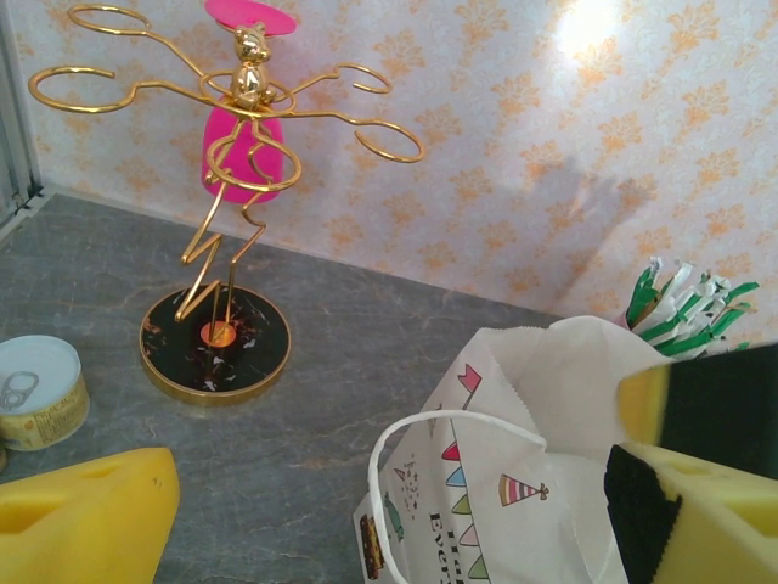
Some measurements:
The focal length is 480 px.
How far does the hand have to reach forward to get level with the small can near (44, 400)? approximately 22.4 centimeters
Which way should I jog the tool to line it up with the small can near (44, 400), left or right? left
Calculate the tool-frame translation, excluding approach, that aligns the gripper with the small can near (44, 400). left: 27.0 centimeters, then down: 16.5 centimeters
